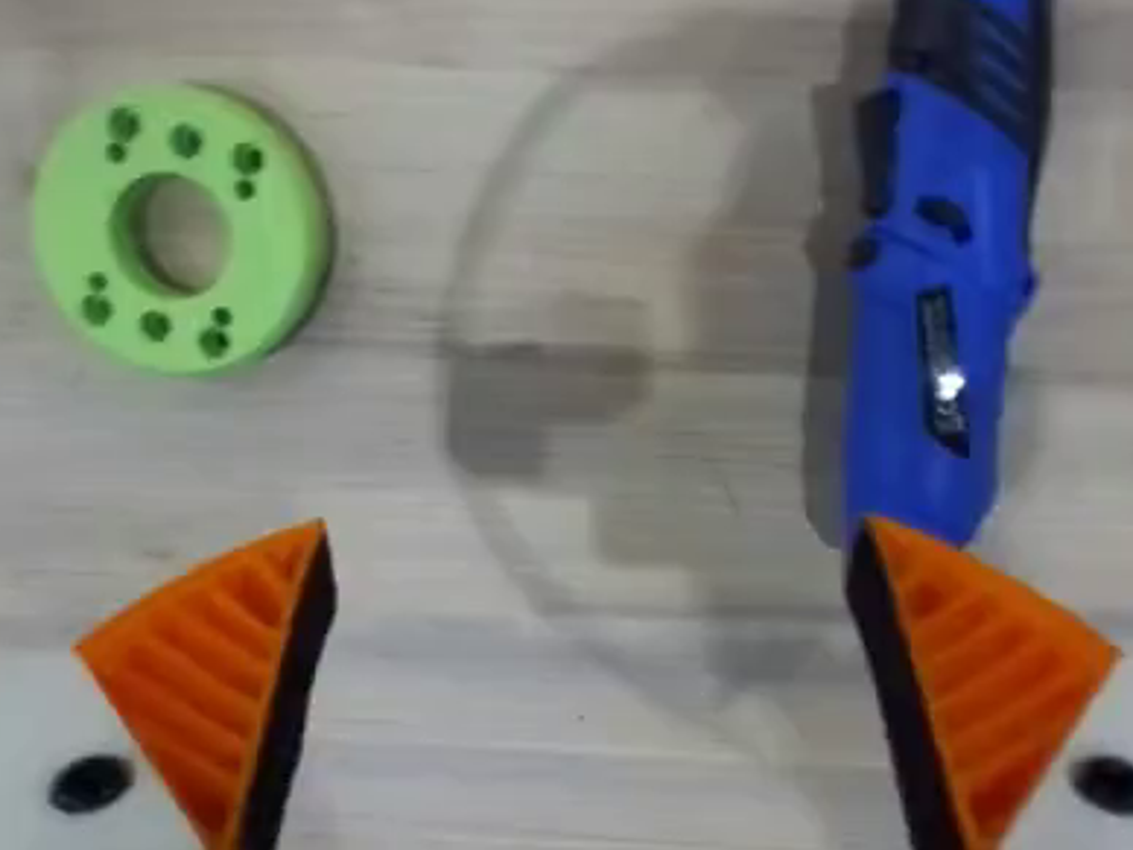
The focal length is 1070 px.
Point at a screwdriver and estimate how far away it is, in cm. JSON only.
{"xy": [938, 270], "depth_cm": 30.4}
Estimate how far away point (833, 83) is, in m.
0.33
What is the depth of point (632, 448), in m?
0.36
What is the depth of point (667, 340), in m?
0.35
